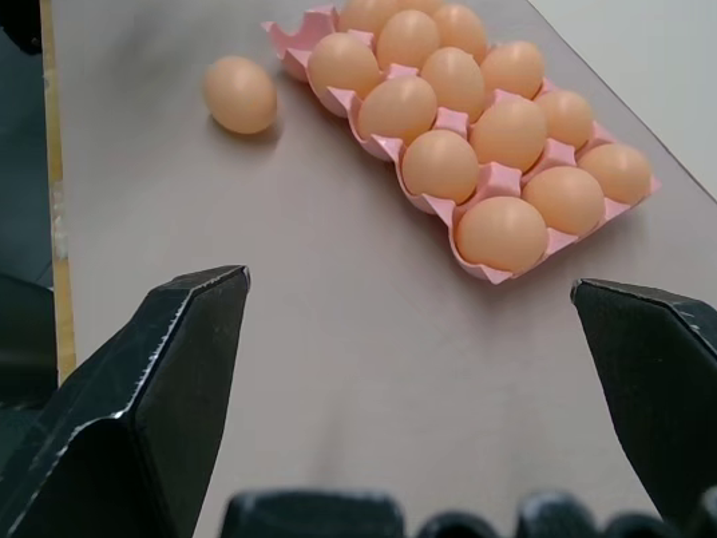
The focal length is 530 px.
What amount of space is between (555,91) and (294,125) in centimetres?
15.8

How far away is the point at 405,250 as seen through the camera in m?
0.275

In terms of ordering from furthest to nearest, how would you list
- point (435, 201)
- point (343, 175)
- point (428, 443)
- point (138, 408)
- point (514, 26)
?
1. point (514, 26)
2. point (343, 175)
3. point (435, 201)
4. point (428, 443)
5. point (138, 408)

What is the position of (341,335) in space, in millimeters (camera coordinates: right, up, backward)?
(-7, -29, -238)

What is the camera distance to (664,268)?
0.287 meters

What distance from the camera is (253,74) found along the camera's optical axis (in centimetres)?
29.4

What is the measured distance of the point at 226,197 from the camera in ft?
0.920

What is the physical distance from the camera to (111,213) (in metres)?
0.267

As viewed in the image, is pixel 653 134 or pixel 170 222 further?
pixel 653 134

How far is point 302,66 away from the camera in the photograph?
318 mm

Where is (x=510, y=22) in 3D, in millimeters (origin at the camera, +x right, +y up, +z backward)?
(129, 210, -437)

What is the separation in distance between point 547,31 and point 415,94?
0.758 ft

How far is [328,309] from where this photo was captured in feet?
0.805

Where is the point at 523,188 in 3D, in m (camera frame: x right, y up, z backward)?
(0.089, 0.044, -0.280)

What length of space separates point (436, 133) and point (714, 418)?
0.220 metres

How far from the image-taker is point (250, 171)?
294mm

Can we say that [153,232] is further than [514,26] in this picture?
No

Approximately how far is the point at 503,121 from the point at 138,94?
0.714 feet

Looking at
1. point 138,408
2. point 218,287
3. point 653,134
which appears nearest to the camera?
point 138,408

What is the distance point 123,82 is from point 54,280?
5.84 inches

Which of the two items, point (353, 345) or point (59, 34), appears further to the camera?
point (59, 34)

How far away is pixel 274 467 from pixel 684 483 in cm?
15.7

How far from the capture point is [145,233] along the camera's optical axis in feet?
0.860
